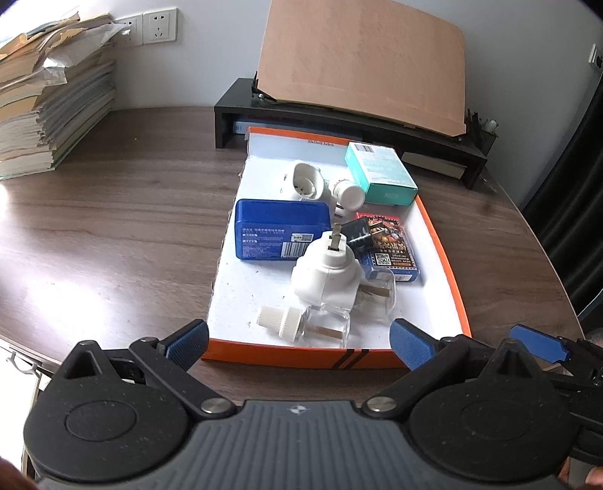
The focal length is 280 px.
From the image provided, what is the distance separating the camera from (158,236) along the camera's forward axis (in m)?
0.291

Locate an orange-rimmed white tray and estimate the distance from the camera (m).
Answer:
(263, 349), 0.192 m

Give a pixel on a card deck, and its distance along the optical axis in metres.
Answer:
(387, 245), 0.302 metres

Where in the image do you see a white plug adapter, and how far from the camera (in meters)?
(324, 274), 0.223 meters

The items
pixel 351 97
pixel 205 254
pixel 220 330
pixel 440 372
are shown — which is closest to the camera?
pixel 440 372

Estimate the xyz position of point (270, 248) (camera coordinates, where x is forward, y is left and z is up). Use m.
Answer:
(0.268, 0.029, 0.009)

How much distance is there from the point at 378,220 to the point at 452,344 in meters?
0.252

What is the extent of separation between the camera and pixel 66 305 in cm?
21.5

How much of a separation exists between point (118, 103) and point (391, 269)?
728 mm

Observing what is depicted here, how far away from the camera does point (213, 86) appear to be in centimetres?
52.6

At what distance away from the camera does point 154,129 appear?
46.0 cm

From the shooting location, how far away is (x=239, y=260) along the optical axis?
11.19 inches

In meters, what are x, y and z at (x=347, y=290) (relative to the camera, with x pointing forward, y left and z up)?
(0.234, -0.040, -0.027)

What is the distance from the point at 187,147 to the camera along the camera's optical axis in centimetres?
42.1

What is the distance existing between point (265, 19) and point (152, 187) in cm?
41.6

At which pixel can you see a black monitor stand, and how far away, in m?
(339,123), 0.396 m

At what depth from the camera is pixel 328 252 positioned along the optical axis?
219 mm

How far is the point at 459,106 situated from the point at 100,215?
626 mm

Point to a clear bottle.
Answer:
[324,324]

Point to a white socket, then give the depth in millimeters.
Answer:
(306,182), 314 millimeters

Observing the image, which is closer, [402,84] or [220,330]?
[220,330]

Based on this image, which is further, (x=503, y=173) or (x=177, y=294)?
(x=503, y=173)

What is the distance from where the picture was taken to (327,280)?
22.6 centimetres
